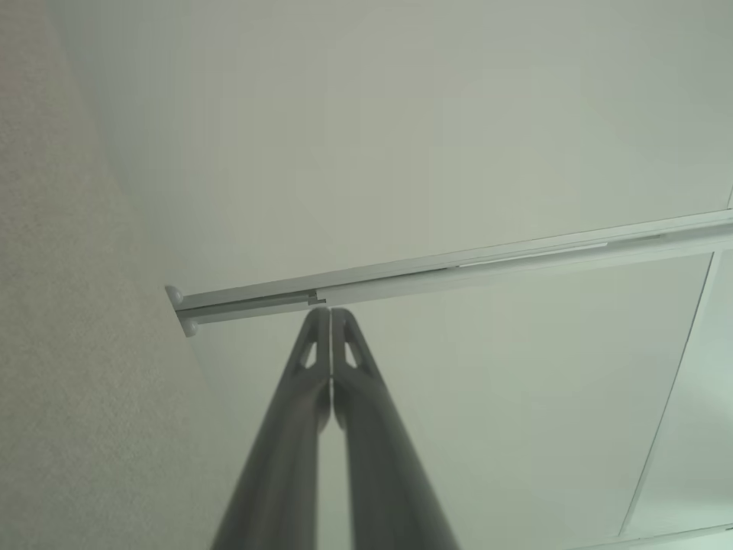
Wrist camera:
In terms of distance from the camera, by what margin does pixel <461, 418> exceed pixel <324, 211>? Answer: 22.3 centimetres.
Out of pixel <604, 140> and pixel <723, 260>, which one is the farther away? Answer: Pixel <723, 260>.
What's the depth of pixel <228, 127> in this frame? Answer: 55.7 centimetres.
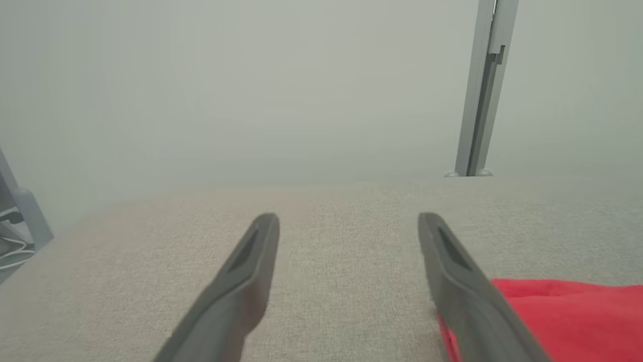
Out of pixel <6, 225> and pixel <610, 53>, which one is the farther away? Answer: Pixel <6, 225>.
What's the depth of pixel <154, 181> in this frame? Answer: 78.3 centimetres.
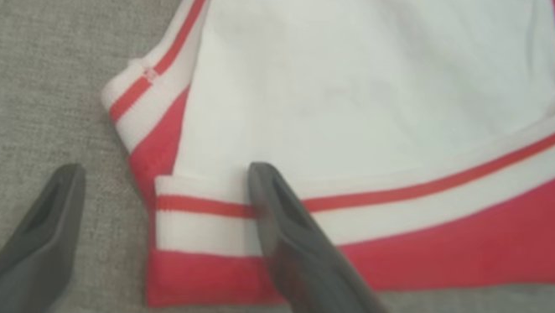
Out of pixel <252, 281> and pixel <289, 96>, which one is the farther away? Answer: Pixel <289, 96>.
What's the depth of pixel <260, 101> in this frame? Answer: 11.9 centimetres.
